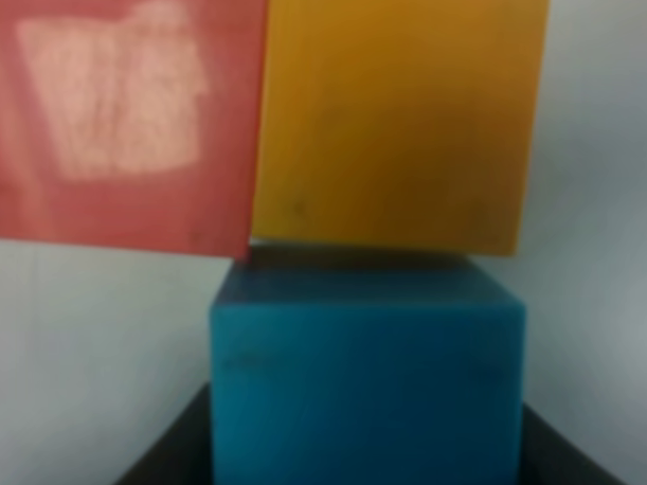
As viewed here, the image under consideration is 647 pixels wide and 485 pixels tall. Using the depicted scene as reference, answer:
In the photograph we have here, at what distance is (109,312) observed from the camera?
132 millimetres

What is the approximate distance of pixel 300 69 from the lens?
90mm

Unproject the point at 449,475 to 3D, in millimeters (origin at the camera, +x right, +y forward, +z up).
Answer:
(18, 90, -33)

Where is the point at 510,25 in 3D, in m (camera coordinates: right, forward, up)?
(0.027, 0.093, 0.031)

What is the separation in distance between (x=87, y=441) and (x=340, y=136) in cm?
6.4

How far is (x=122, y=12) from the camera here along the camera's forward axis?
3.47 inches

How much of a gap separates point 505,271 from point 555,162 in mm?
26

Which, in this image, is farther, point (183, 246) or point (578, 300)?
point (578, 300)

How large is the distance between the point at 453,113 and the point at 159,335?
0.077 metres

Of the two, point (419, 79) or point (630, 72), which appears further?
point (630, 72)

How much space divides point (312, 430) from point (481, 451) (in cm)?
2.4

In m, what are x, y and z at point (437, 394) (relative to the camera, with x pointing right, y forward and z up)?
(0.016, 0.088, -0.021)

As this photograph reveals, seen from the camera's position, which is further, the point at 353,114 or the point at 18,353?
the point at 18,353

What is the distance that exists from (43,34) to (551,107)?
10.0 centimetres

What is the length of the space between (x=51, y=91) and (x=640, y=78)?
0.386 feet

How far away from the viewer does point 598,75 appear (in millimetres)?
138

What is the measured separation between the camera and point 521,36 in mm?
93

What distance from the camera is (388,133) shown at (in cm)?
9.2

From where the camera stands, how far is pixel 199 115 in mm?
90

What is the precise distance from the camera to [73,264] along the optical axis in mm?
130

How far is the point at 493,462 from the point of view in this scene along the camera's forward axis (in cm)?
9.0
